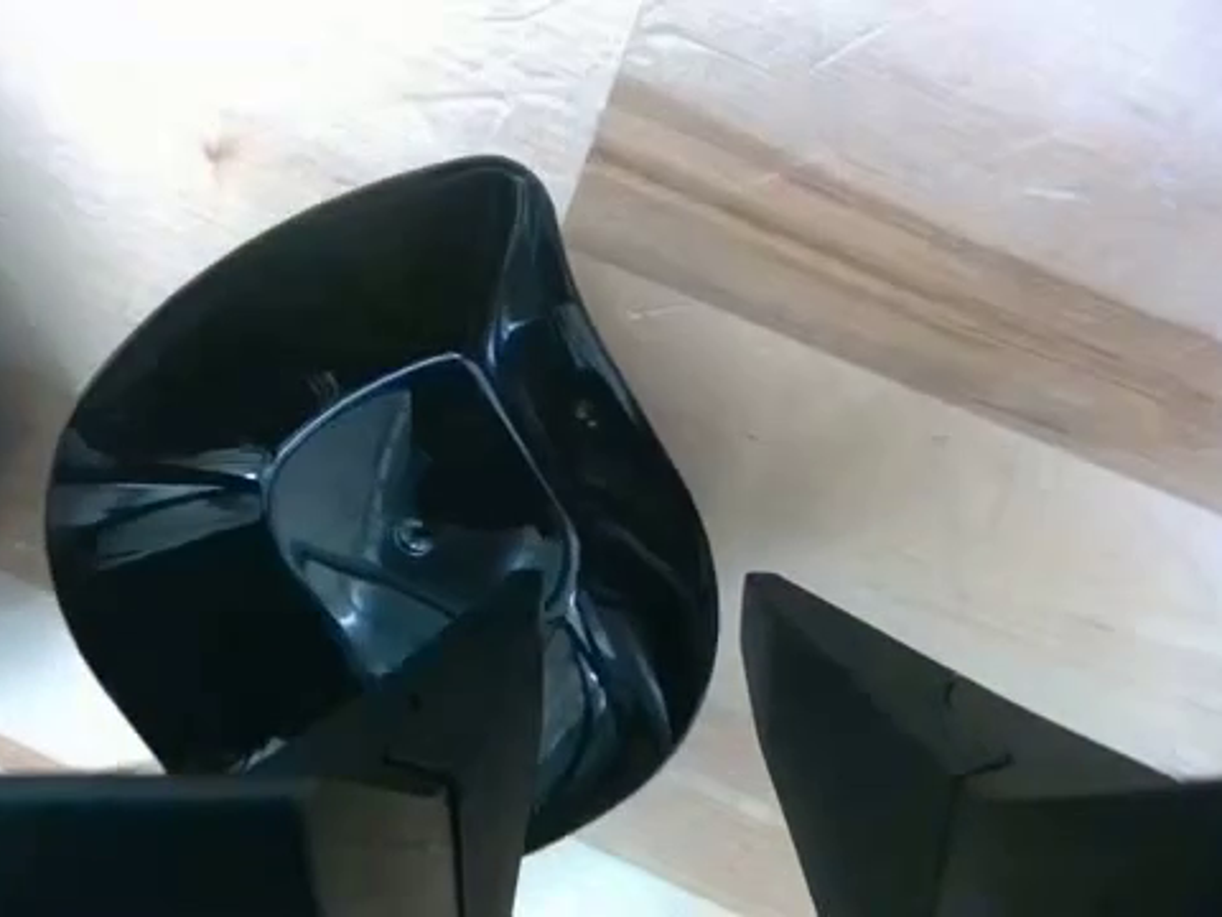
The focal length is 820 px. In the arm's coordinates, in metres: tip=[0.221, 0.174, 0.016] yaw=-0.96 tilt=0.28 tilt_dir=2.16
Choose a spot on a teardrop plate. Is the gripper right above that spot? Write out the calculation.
Teardrop plate: pixel (388, 561)
Spot straight below the gripper: (645, 598)
Error right in the picture ≈ -0.033 m
Error up in the picture ≈ 0.005 m
Picture right, in the arm's axes = (cos(yaw), sin(yaw)) = (cos(-0.96), sin(-0.96)) = (0.574, -0.819)
Picture up, in the arm's axes = (-sin(yaw), cos(yaw)) = (0.819, 0.574)
Move = error right × picture right + error up × picture up = -0.033 × (0.574, -0.819) + 0.005 × (0.819, 0.574) = (-0.015, 0.030) m
Target = tip + move = (0.221, 0.174) + (-0.015, 0.030) = (0.206, 0.204) m
Distance to move = √((-0.015)² + 0.030²) = 0.034 m
Lined up (within 0.02 m)? 0.034 ≥ 0.02, so no
